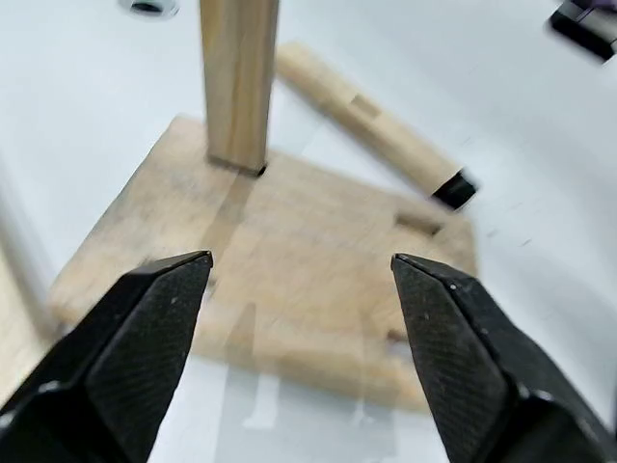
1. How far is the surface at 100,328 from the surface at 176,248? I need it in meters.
around 0.114 meters
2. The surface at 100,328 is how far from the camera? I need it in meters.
around 0.056 meters
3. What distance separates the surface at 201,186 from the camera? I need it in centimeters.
around 18.9 centimeters
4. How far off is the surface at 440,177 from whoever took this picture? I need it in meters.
around 0.262 meters
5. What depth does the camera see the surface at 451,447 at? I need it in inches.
around 2.5 inches
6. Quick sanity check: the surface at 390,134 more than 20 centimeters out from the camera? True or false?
true
